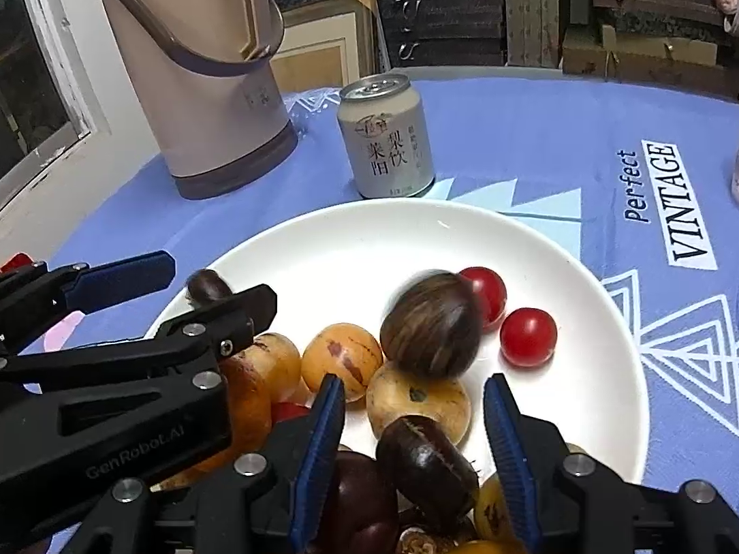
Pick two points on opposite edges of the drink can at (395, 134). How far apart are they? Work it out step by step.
True size ≈ 6.1 cm
Edge pixels: (346, 146), (426, 127)
Size in pixels = √((426 - 346)² + (146 - 127)²) = 82 px
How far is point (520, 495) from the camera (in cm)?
7.2
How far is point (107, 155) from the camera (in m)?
1.07
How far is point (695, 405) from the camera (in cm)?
16.4
